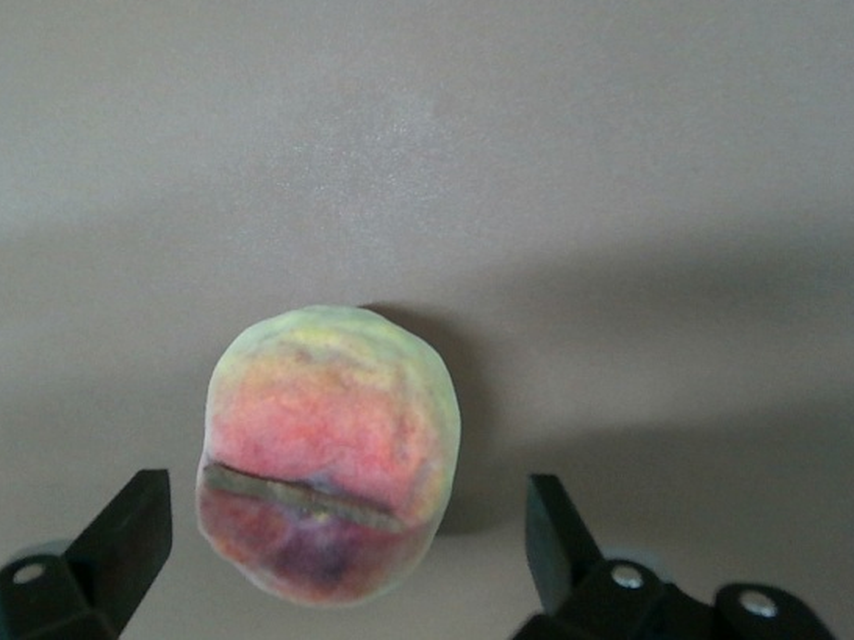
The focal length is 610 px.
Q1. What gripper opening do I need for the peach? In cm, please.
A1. 6.3

